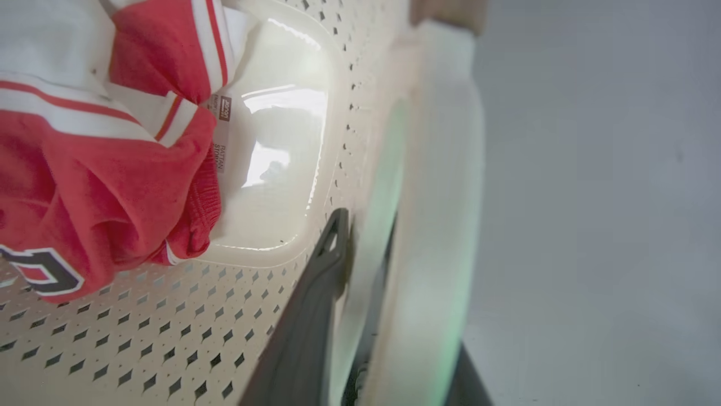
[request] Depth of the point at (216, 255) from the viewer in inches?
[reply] 10.5
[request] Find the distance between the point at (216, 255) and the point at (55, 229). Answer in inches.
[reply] 5.2
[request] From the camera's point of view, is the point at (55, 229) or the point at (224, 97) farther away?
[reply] point at (224, 97)
